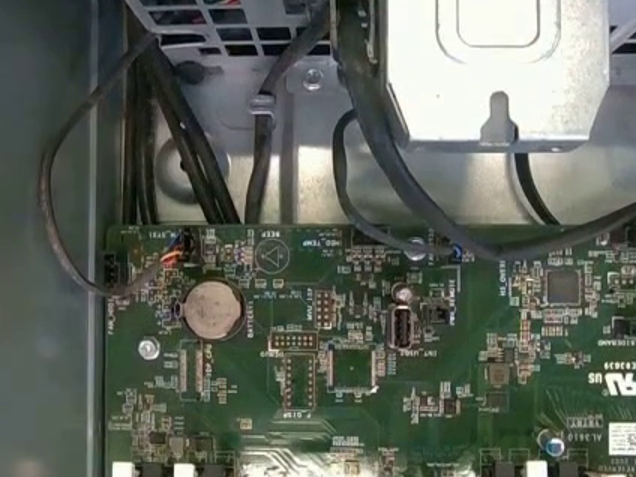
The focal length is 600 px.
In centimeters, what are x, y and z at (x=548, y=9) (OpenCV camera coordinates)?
(5.0, -4.9, 13.2)

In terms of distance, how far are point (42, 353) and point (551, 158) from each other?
0.187 meters

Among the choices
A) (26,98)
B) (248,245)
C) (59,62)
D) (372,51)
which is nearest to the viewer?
(372,51)

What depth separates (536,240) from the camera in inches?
7.85

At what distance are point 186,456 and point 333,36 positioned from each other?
0.147 m

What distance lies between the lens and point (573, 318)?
206 mm

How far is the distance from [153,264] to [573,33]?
13.6 cm

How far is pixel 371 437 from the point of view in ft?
0.672

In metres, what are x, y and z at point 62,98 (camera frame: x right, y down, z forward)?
(-0.080, -0.044, 0.189)

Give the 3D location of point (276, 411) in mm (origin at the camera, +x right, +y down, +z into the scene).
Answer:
(-15, 61, 207)

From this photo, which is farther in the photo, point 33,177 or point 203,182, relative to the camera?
point 203,182

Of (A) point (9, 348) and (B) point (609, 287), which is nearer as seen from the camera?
(A) point (9, 348)

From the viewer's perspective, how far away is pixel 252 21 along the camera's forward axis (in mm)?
196

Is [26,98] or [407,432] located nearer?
[26,98]

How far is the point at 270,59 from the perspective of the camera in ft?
0.740

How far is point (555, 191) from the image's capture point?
222mm

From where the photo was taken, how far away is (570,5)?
132 millimetres

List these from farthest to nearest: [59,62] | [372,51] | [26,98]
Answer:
1. [59,62]
2. [26,98]
3. [372,51]

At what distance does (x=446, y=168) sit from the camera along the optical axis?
0.741 feet

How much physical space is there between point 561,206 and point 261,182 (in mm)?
112

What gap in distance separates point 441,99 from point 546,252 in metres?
0.092

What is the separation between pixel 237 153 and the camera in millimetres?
232

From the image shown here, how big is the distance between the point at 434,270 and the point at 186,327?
0.089 m
